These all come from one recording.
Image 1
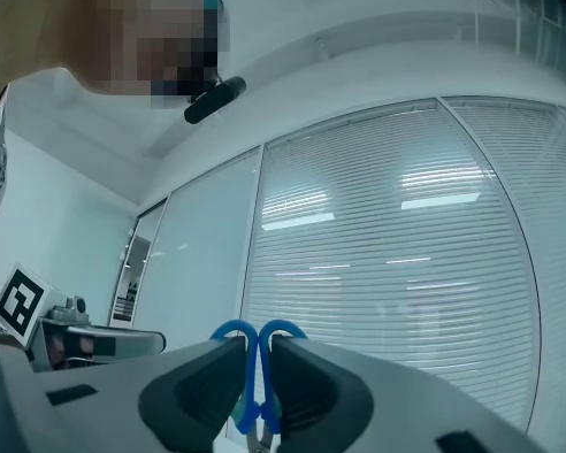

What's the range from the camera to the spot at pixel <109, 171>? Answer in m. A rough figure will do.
1.5 metres.
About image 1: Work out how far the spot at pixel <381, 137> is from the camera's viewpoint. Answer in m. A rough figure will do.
0.8 metres.
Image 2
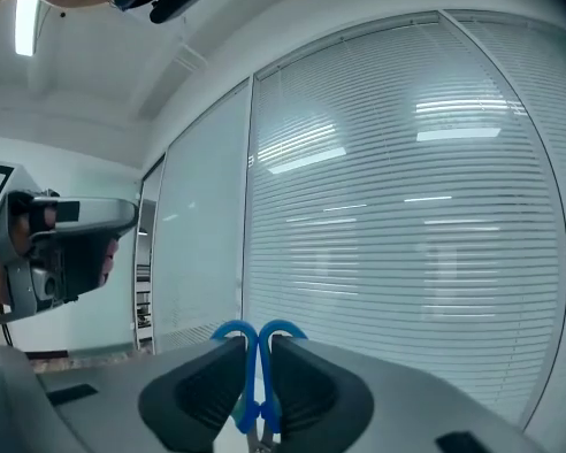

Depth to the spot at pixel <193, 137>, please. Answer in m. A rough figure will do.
1.1 metres.
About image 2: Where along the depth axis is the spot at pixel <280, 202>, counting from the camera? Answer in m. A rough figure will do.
0.7 metres.
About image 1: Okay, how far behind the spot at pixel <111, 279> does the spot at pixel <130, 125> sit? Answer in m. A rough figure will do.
0.3 metres.
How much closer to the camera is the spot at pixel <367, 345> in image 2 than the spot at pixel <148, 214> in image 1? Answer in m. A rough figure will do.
1.3 metres.
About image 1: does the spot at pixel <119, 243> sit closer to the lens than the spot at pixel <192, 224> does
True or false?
False.
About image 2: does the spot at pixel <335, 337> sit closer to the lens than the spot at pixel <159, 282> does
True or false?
True.
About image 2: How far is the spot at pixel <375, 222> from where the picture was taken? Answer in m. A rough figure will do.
0.5 metres.
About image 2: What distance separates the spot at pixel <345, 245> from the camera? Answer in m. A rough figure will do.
0.5 metres.
